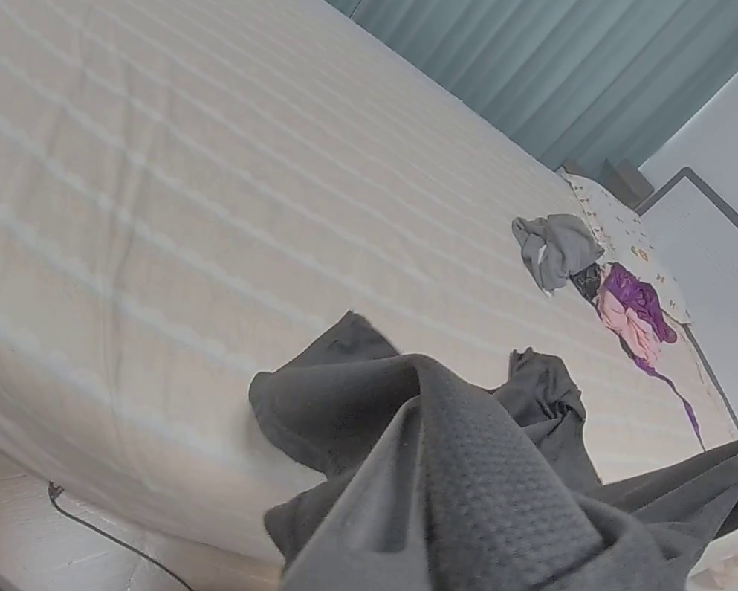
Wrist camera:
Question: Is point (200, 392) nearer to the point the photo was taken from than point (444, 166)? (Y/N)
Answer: Y

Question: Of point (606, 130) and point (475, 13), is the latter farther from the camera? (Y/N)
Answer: N

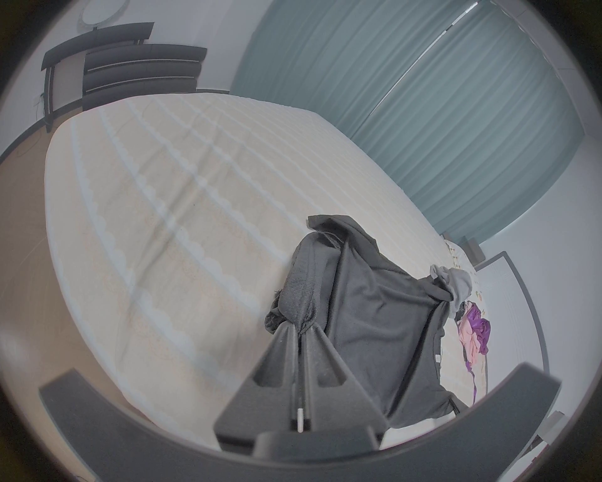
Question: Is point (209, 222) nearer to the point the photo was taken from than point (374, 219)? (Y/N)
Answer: Y

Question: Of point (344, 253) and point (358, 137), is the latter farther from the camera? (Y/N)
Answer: Y

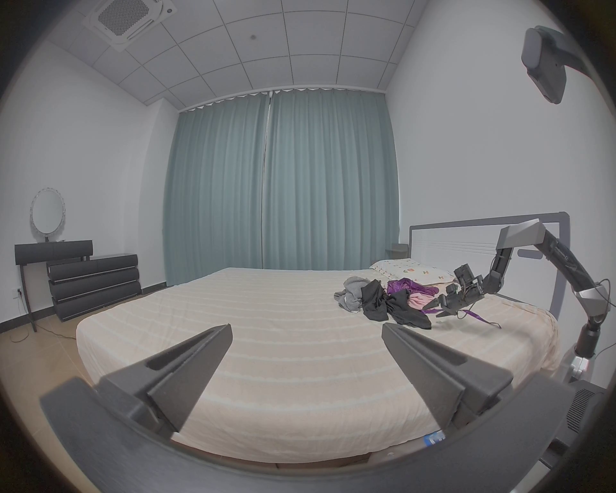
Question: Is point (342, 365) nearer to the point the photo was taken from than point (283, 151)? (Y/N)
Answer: Y

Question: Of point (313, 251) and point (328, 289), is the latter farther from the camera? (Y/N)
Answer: N

